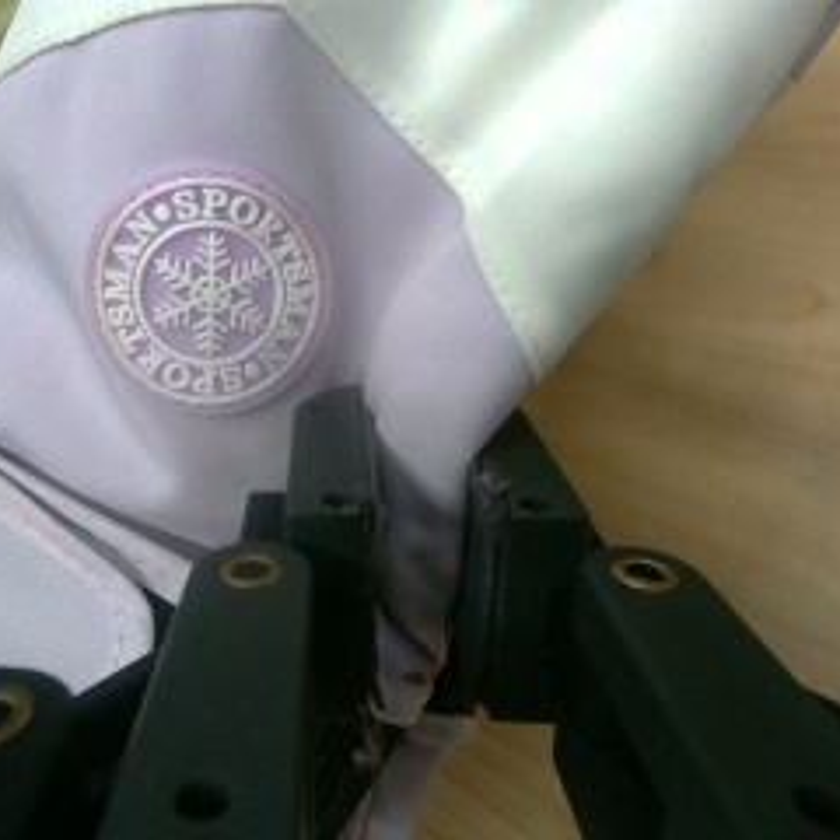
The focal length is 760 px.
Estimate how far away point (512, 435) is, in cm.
9.4
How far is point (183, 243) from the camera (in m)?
0.089
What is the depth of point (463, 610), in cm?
8.9
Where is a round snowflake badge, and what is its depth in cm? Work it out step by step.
Location: (208, 271)
Endpoints: (197, 178), (220, 408)
Span in pixels = √((220 - 197)² + (408 - 178)²) = 231 px
True span ≈ 2.8 cm
Distance = focal length × true span / span in pixels = 760 × 2.8 / 231 = 9.2 cm
